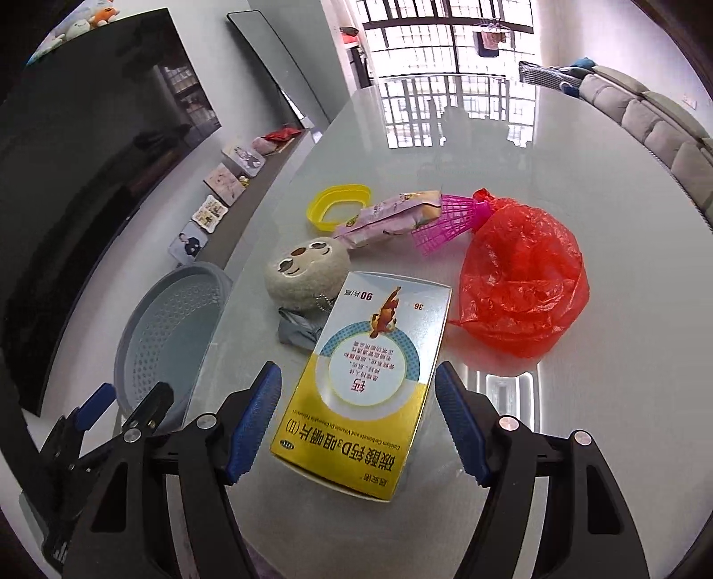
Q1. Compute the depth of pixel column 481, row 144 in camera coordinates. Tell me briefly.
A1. Somewhere near 13.9 inches.

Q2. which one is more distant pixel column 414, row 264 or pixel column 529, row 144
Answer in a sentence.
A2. Pixel column 529, row 144 sits farther back.

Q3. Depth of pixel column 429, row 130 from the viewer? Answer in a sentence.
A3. I'd estimate 16.0 inches.

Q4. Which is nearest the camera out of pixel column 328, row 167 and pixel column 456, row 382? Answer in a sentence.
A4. That's pixel column 456, row 382.

